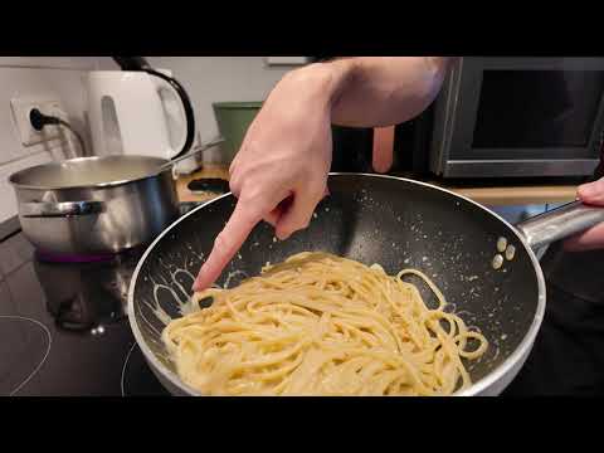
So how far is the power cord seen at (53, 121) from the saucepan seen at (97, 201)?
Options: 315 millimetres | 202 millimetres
315 millimetres
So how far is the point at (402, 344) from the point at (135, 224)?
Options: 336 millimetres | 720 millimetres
336 millimetres
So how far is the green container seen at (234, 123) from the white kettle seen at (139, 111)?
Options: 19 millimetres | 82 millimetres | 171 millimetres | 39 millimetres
171 millimetres
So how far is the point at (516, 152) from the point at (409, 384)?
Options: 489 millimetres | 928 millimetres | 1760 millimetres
489 millimetres
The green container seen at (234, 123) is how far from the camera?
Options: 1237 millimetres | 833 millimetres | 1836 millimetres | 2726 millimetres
833 millimetres
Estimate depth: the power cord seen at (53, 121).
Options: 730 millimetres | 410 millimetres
730 millimetres
